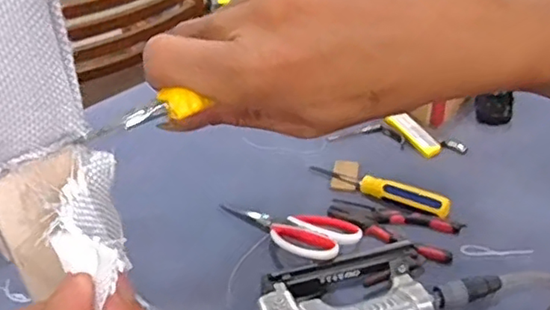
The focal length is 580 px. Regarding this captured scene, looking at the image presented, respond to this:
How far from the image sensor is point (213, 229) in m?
0.739

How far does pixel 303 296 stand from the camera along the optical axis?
1.985ft

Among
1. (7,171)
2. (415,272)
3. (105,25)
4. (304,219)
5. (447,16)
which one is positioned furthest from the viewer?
(105,25)

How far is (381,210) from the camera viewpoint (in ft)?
2.412

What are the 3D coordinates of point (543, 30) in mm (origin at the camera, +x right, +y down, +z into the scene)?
(121, -56, 263)

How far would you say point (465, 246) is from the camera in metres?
0.682

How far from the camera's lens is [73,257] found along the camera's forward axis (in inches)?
7.91

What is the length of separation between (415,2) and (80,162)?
15.1 cm

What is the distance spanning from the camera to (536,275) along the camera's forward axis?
643 millimetres

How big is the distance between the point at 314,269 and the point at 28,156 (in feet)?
1.509

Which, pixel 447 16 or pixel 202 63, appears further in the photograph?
pixel 447 16

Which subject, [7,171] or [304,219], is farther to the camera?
[304,219]

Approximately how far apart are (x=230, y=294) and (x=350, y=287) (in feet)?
0.429

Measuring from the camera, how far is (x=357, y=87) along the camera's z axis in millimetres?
235

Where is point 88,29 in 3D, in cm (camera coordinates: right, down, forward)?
(-48.2, -32.3, 150.4)

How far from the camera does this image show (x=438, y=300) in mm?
599

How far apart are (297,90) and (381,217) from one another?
1.699 ft

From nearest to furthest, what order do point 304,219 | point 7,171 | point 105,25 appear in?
point 7,171
point 304,219
point 105,25

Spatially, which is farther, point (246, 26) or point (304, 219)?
point (304, 219)

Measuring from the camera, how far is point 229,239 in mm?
716

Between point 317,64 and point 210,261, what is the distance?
1.626ft

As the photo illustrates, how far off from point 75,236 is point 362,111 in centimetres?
12.5

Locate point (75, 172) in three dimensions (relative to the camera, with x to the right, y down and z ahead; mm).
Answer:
(-76, 7, 221)
